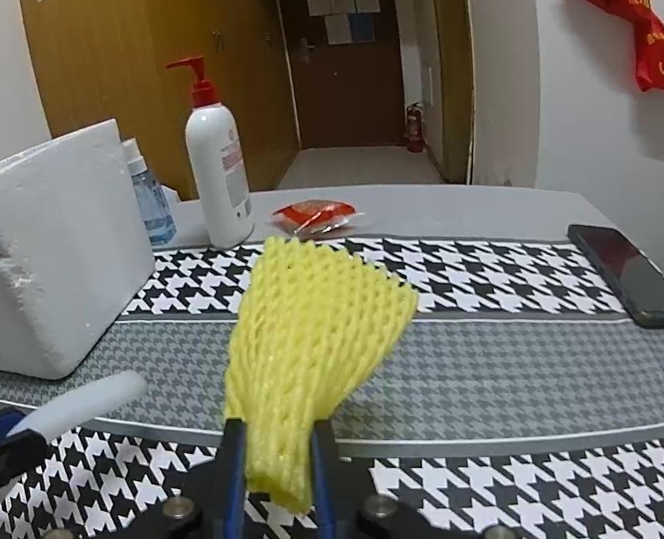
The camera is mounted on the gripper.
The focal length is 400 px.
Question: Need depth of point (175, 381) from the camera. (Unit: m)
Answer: 0.242

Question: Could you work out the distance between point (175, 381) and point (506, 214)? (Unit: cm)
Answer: 39.4

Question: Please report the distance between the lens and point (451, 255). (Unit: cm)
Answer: 36.2

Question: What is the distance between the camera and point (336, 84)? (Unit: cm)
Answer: 353.3

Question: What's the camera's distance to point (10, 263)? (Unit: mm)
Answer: 196

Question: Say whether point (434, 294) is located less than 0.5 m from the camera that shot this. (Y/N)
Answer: Y.

